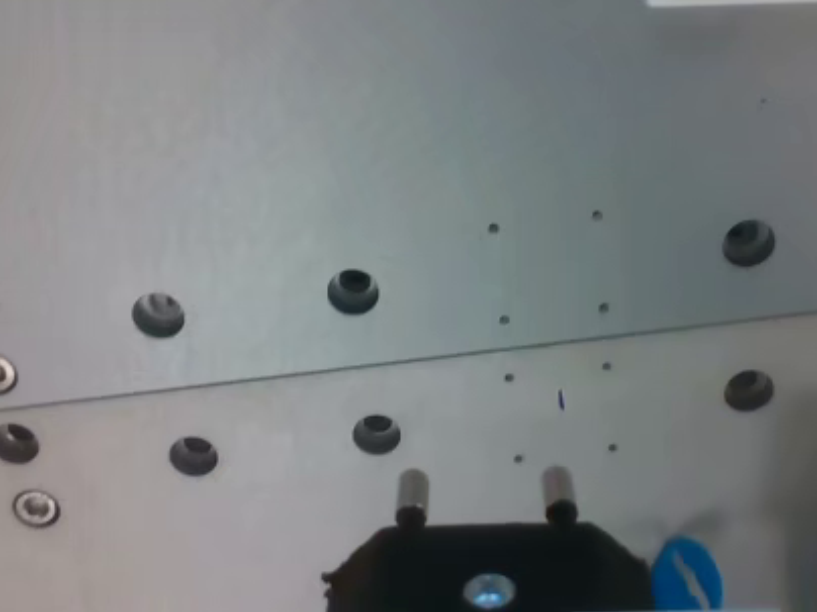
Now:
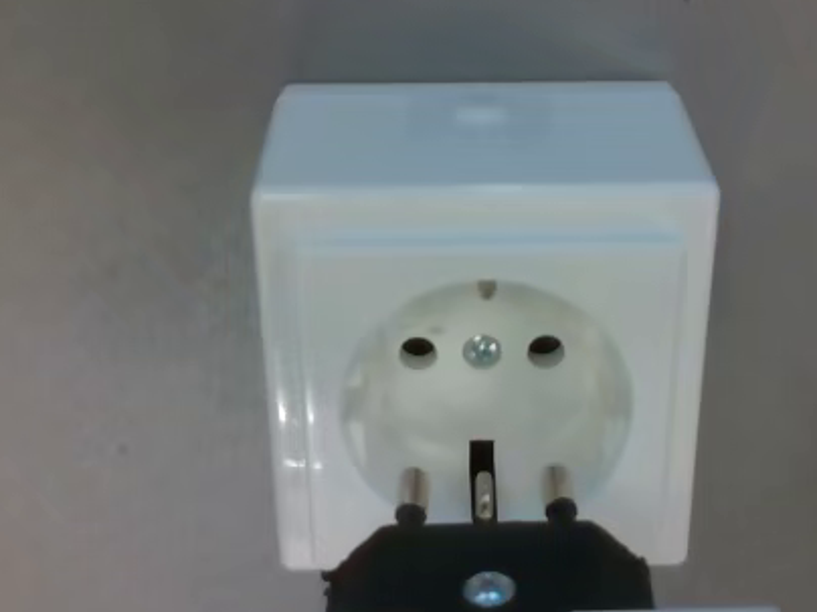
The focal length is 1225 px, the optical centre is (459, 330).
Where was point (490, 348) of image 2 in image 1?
out of view
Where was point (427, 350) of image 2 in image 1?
out of view
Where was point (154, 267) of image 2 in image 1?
out of view
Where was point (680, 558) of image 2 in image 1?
out of view
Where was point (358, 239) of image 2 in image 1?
out of view
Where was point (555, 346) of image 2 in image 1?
out of view
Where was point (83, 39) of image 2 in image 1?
out of view
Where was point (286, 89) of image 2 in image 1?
out of view
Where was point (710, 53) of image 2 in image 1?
out of view
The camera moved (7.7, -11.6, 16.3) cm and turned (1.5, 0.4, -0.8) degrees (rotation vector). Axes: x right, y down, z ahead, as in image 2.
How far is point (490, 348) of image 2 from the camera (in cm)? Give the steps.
Match in image 1: out of view, so can't triangulate
Estimated depth ~ 17.9 cm
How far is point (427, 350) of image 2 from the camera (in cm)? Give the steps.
Match in image 1: out of view, so can't triangulate
Estimated depth ~ 18.2 cm
